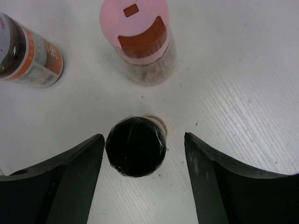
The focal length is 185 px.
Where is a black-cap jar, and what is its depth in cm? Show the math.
Location: (136, 146)
Endpoints: (105, 146), (166, 146)
Apparent span = 166 − 105 = 61 px
Physical span ≈ 4.1 cm
Depth = focal length × physical span / apparent span = 185 × 4.1 / 61 = 12.4 cm
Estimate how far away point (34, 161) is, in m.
0.240
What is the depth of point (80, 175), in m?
0.099
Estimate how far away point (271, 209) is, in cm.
4.8
